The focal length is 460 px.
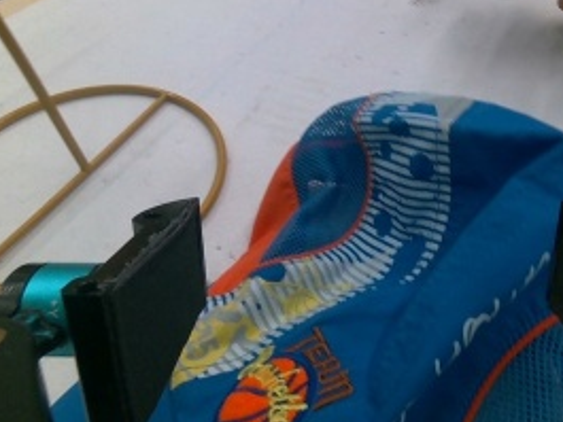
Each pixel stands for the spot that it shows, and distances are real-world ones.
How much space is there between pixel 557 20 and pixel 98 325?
1.432ft

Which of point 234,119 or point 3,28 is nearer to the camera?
point 3,28

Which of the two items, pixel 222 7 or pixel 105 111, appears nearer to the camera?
pixel 105 111

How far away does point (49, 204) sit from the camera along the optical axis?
265 mm

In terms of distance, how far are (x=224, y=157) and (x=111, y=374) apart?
0.216 meters

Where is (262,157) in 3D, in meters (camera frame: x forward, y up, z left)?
(0.281, 0.032, 0.011)

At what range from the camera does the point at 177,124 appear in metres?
0.305

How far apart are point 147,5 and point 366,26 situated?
18.8 cm

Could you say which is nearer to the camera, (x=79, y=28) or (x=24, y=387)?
(x=24, y=387)

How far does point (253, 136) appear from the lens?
29.3 cm

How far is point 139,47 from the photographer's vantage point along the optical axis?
36.3 centimetres

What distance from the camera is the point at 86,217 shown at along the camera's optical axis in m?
0.260

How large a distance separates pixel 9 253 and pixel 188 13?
0.244m

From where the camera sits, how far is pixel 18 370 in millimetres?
56

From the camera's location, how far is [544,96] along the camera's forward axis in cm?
30.5

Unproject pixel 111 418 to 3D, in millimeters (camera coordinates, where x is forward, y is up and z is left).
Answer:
(71, -31, 25)

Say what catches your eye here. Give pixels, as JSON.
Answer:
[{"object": "cap", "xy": [434, 257]}]

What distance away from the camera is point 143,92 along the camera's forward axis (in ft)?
1.063
